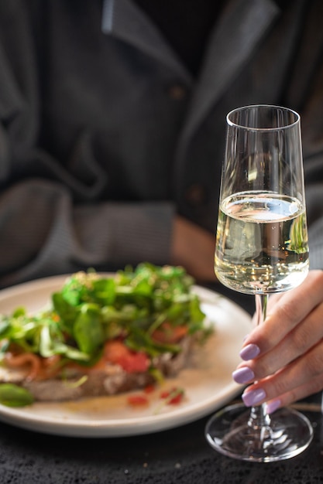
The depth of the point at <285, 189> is 661 mm.
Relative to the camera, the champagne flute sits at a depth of 658 mm.
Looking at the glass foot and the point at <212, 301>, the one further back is the point at <212, 301>.
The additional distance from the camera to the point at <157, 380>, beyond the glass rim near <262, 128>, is 141 mm.
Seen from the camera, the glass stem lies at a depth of 737 mm.
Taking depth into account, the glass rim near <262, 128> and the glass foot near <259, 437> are 214 mm apart.
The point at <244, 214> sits 656 mm from the camera.
